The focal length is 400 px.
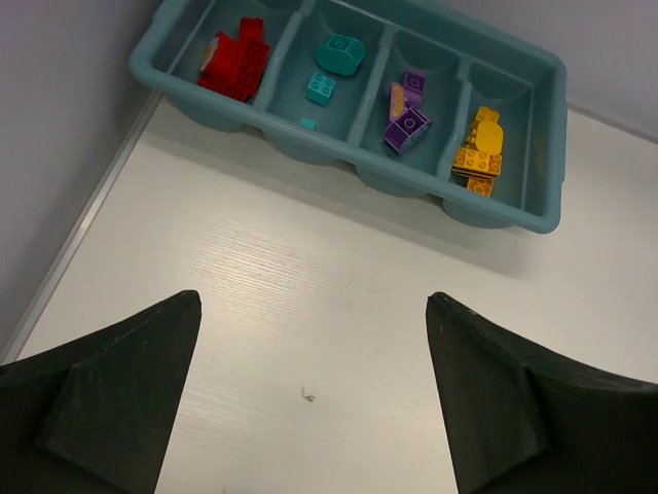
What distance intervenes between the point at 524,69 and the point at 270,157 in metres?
0.39

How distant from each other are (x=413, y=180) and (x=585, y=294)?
309 mm

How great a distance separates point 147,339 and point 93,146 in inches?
17.86

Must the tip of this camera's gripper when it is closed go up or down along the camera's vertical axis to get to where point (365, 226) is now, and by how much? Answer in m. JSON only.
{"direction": "up", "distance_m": 0.050}

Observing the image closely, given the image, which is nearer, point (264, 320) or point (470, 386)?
point (470, 386)

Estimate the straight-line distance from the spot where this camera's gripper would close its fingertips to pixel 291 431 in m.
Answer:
0.31

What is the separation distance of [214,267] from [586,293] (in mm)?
491

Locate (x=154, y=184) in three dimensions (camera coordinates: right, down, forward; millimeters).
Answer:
(-201, -81, 473)

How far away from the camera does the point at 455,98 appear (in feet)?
1.74

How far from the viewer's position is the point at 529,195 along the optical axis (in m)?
0.51

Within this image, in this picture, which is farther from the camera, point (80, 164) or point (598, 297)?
point (598, 297)

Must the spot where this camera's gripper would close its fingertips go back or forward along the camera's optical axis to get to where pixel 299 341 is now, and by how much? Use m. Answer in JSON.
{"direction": "forward", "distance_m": 0.294}

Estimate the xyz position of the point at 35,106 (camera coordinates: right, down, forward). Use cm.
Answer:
(-26.8, -13.6, 36.8)

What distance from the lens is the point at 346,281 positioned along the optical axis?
0.48 metres

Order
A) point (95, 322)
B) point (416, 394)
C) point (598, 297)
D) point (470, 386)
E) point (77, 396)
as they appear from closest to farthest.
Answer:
point (77, 396) < point (470, 386) < point (95, 322) < point (416, 394) < point (598, 297)

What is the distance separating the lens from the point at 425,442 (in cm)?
43.2

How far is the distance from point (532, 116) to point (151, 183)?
519 mm

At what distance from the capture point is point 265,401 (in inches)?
16.31

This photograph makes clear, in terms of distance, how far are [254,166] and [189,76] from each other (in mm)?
138

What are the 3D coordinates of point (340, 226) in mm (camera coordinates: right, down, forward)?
(20, -33, 502)

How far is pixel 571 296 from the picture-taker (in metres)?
0.54

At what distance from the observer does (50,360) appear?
0.267ft

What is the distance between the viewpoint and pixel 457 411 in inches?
4.44

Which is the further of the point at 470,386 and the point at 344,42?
the point at 344,42

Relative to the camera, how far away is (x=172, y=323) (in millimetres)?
122

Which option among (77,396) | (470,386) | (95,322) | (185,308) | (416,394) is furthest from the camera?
(416,394)

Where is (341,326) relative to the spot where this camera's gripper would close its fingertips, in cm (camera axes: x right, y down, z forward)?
(2.5, 6.6, 30.9)
